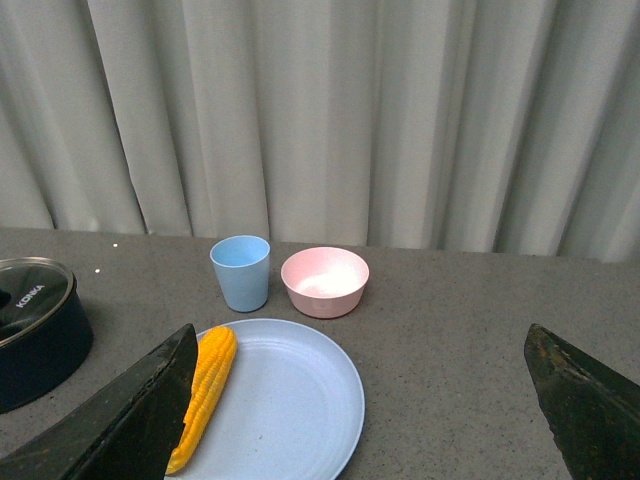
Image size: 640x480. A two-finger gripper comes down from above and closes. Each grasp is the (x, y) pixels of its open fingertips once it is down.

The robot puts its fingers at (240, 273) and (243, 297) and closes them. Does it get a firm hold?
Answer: Yes

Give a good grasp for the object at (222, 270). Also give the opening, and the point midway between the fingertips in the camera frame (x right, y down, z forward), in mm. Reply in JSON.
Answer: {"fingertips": [[210, 284], [277, 270]], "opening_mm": 88, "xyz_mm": [-98, 42, 517]}

